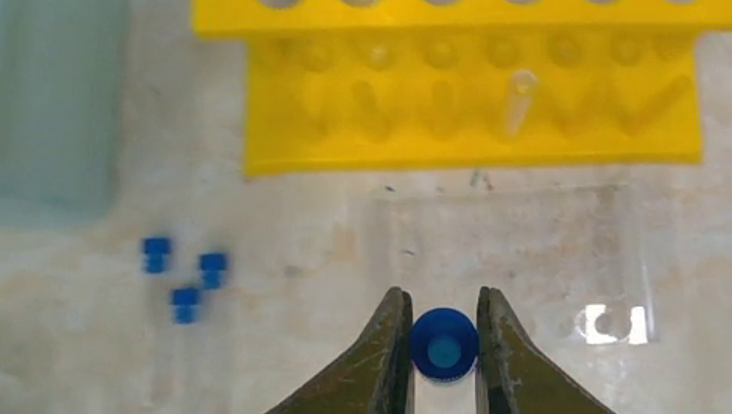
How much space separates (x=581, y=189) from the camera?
336mm

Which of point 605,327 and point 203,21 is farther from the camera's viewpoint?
point 605,327

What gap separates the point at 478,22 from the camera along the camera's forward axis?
262 mm

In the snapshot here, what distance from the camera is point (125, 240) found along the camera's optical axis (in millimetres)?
360

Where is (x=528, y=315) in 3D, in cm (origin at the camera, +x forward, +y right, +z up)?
(32.9, 8.2, -5.4)

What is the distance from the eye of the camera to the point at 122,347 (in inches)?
13.85

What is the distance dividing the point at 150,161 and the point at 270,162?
65mm

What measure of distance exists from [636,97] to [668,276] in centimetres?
9.3

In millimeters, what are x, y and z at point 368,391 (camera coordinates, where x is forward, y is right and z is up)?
(91, 1, -25)

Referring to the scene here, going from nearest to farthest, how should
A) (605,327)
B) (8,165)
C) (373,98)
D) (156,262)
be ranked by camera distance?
(8,165), (373,98), (605,327), (156,262)

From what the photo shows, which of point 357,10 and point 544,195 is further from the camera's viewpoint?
point 544,195

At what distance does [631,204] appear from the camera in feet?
1.086

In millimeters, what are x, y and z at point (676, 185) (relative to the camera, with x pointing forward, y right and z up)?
(330, 161, 11)

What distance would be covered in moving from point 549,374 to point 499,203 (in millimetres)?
251

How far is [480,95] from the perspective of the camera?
33.6 centimetres

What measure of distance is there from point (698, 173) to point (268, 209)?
0.731 feet

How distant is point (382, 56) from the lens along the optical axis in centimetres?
34.5

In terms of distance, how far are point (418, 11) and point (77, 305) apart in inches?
8.87

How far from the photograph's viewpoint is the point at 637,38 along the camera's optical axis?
33.0 cm

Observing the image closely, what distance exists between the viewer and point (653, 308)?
32.2 centimetres

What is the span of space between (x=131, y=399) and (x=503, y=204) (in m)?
0.207

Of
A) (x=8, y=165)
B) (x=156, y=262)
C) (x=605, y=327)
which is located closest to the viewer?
(x=8, y=165)
